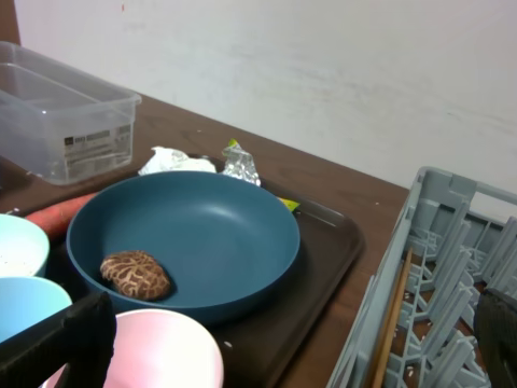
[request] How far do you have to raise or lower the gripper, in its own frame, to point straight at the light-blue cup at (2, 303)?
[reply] down: 64 mm
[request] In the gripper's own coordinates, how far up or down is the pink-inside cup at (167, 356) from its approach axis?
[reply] down: 77 mm
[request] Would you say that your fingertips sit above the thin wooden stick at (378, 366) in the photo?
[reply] yes
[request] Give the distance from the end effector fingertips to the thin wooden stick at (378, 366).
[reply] about 195 mm
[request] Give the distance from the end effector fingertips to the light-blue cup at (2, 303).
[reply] about 190 mm
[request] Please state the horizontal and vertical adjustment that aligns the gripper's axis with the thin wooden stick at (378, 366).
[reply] right: 59 mm, down: 151 mm
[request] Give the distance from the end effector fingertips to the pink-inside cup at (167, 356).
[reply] about 114 mm
